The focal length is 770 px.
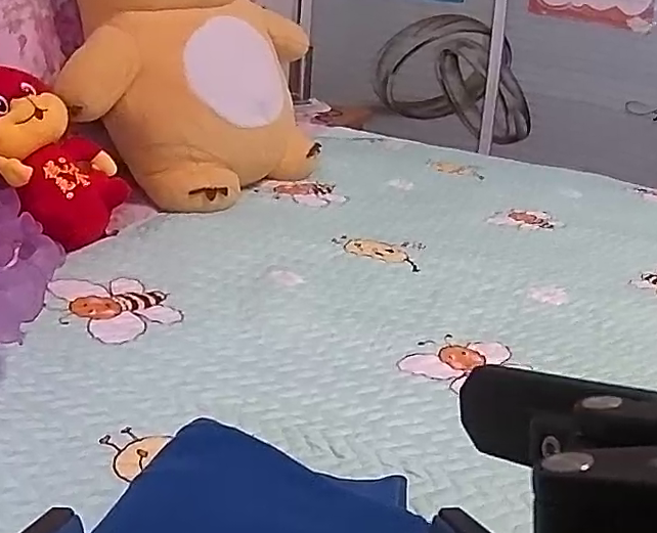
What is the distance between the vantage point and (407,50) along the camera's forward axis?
8.347ft

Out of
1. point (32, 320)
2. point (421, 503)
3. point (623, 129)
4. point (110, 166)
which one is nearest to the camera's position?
point (421, 503)

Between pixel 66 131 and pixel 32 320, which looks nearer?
pixel 32 320

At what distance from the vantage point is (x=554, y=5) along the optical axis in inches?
92.36

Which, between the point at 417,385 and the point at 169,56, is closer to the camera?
the point at 417,385

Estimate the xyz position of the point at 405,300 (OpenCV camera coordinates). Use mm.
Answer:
(92, 39, 901)

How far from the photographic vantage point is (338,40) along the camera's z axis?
2.60 metres

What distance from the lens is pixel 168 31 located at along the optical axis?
1.15 m

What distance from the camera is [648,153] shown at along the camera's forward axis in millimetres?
2392

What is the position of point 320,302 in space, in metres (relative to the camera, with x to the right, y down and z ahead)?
(-0.009, 0.041, 0.875)

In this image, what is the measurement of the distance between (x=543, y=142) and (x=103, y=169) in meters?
1.84

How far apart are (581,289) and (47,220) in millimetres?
710

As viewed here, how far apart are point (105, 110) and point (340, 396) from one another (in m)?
0.66

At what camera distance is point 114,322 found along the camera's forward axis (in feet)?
2.53

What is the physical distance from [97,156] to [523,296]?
0.61 m

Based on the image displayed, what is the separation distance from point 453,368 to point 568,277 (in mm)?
351

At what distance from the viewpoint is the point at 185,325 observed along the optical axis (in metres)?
0.78

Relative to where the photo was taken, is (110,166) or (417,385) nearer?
(417,385)

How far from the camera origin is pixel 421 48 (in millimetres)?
2530

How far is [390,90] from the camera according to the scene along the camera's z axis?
2614 mm

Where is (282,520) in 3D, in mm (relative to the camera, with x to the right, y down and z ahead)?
(-28, 162, 470)

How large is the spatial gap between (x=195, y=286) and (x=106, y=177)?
252 mm

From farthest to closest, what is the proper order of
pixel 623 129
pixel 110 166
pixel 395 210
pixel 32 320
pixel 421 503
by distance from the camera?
pixel 623 129 > pixel 395 210 > pixel 110 166 > pixel 32 320 > pixel 421 503
